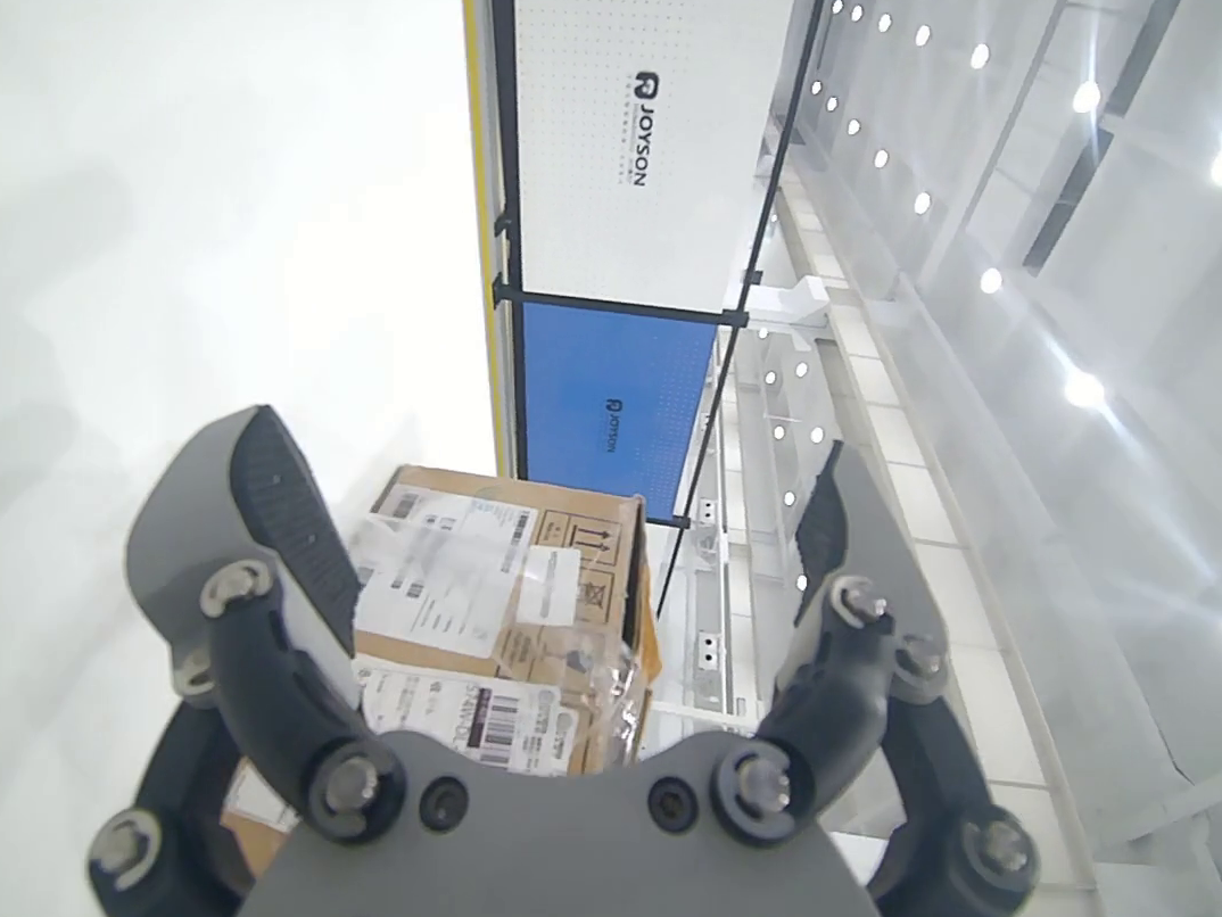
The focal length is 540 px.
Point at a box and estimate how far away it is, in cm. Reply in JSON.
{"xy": [505, 620], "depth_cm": 27.7}
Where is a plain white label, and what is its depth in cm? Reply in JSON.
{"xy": [551, 570], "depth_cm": 30.2}
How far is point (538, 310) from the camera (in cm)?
257.9
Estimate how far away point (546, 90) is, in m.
1.99
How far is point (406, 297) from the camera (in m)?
0.34
